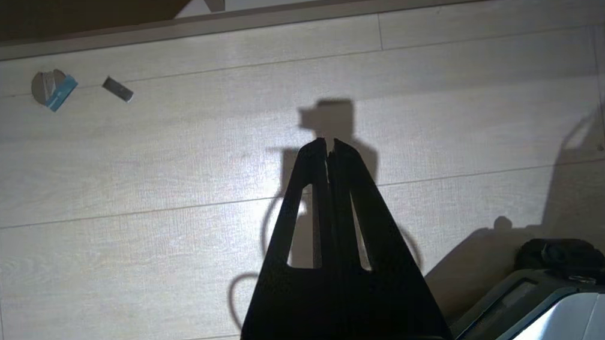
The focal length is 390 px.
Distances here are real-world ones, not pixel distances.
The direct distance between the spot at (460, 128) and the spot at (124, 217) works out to 511 mm.
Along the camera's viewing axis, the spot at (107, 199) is 575 mm out.
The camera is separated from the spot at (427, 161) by 574 mm.
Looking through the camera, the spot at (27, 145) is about 577 mm away.
